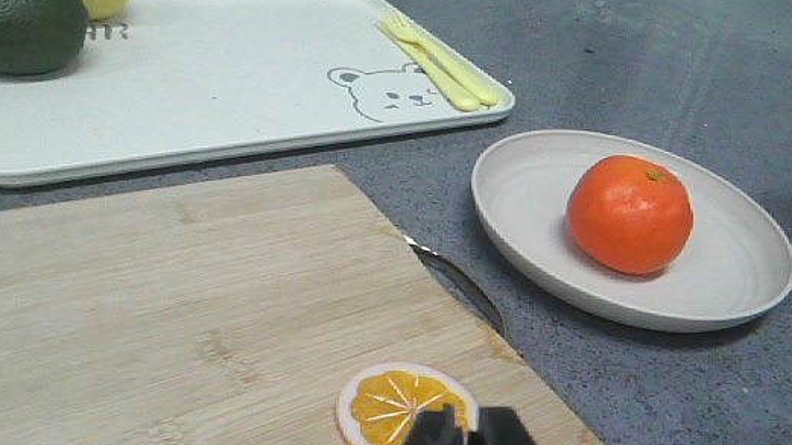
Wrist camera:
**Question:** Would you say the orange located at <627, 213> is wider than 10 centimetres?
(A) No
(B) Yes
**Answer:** A

